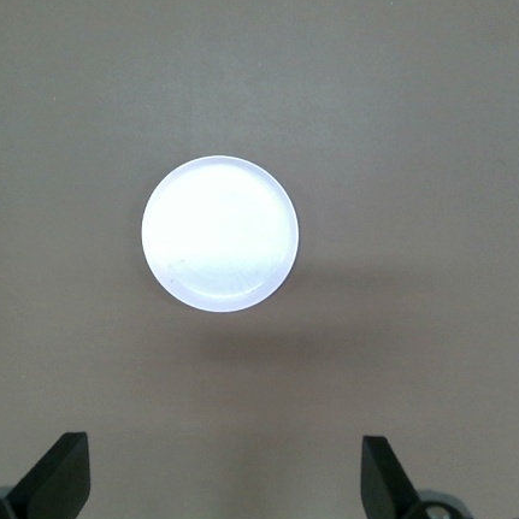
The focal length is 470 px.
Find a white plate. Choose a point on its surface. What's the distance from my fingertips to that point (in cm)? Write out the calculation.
Where the fingertips would meet: at (229, 447), depth: about 16.4 cm
White plate: at (219, 235), depth: about 56.0 cm
Ahead = object depth - fingertip depth = 56.0 - 16.4 = 39.6 cm
Right of the fingertips: about -3.8 cm
Down from the fingertips: about -11.0 cm
Straight-line distance = sqrt(ahead^2 + right^2 + down^2) = sqrt(39.6^2 + (-3.8)^2 + (-11.0)^2) = 41.3 cm
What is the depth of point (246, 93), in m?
0.533
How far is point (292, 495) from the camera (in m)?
0.637
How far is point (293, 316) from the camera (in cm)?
58.6
